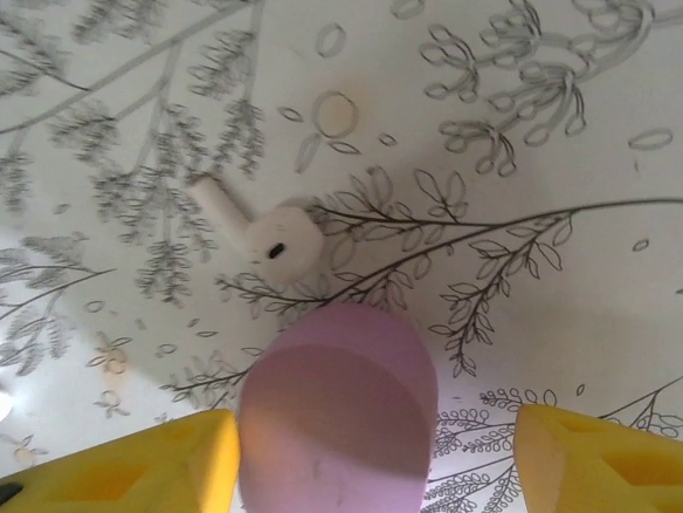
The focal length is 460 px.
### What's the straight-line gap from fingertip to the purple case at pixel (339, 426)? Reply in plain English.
My estimate: 1.1cm.

